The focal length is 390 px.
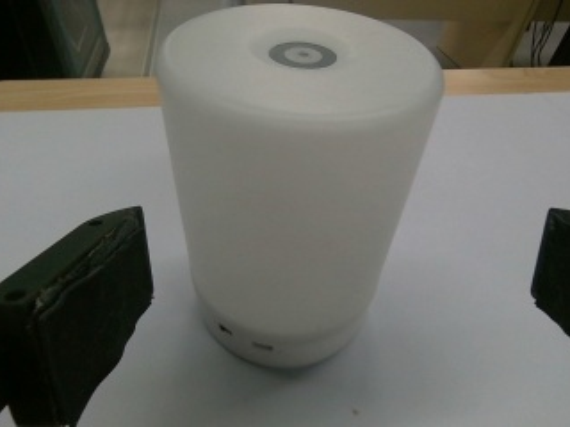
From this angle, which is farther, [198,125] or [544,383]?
[544,383]

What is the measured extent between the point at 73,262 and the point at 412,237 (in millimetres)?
190

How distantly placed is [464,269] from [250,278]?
135 millimetres

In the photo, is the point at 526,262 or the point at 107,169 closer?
the point at 526,262

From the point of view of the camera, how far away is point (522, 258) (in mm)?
214

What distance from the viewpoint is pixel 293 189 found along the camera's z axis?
9.9cm

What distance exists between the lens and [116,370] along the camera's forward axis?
0.535 feet

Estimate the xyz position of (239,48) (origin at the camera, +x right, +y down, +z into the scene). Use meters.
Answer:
(-0.013, -0.046, 0.108)

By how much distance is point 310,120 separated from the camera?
88mm

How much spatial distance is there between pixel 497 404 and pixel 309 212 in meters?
0.13

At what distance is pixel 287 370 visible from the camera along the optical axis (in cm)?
16.5

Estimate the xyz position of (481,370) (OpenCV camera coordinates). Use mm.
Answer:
(88, 70, 168)

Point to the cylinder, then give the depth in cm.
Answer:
[298, 178], 9.7 cm

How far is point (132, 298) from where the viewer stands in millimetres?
83

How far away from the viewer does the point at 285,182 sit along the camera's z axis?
9.8 cm

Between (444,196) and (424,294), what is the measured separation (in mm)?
82

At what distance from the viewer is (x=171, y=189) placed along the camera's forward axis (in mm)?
242

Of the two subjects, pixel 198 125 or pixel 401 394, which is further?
pixel 401 394
